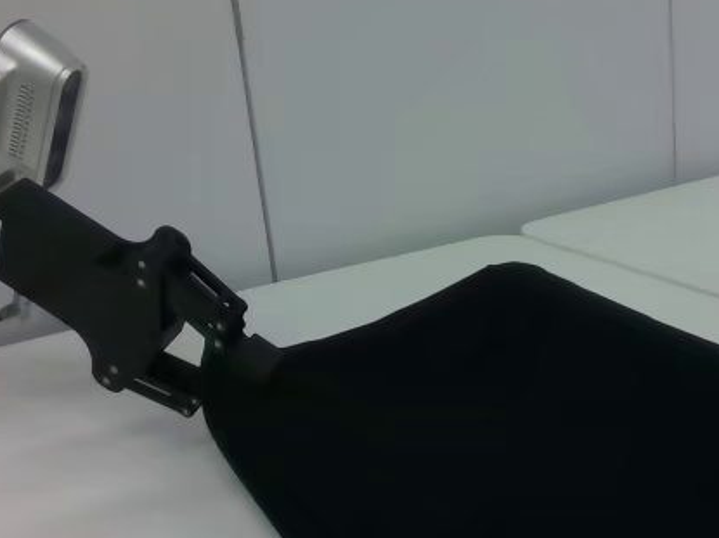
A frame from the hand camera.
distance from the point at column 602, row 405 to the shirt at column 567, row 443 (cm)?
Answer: 4.2 centimetres
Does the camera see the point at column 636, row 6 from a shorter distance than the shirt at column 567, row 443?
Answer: no
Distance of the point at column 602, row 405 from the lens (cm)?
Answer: 50.2 centimetres
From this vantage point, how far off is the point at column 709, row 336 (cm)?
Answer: 57.8 centimetres
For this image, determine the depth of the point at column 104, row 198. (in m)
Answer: 0.760 metres
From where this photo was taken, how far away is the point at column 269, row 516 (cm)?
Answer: 44.8 centimetres
